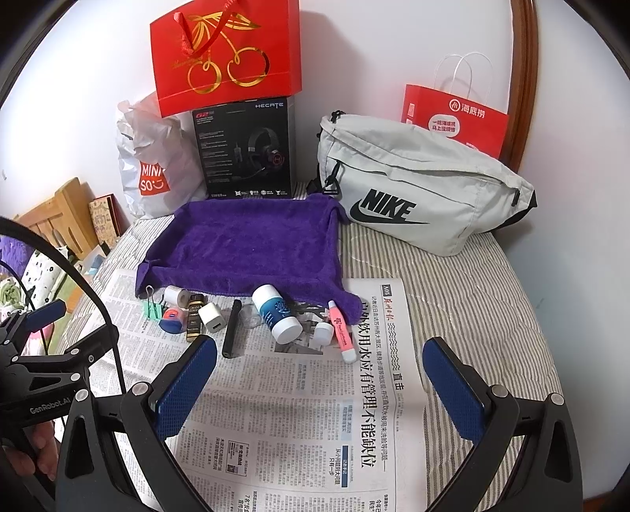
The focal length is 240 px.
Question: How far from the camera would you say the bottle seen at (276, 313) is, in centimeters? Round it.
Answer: Maybe 28 centimeters.

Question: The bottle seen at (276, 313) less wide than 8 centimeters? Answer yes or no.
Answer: yes

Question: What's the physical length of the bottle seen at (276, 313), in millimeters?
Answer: 81 millimeters.

